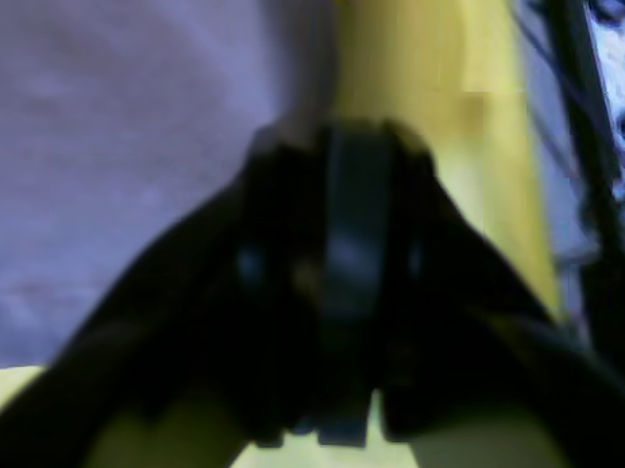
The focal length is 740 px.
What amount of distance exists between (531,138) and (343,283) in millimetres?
95

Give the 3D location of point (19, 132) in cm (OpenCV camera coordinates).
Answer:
(-7.5, -2.6, 18.8)

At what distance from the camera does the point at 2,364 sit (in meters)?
0.21

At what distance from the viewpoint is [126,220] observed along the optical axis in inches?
7.46

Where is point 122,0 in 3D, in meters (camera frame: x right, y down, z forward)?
(-0.046, -0.056, 0.175)

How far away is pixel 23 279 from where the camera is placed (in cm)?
19.8

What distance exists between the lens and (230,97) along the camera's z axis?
6.95 inches

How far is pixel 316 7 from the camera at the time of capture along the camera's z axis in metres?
0.17

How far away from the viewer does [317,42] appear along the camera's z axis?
0.554ft

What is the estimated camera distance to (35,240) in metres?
0.20

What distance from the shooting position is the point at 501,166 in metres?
0.17

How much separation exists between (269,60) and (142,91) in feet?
0.11

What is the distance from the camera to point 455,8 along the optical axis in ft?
0.53

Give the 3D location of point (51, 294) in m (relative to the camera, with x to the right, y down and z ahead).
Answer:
(-0.070, 0.016, 0.199)
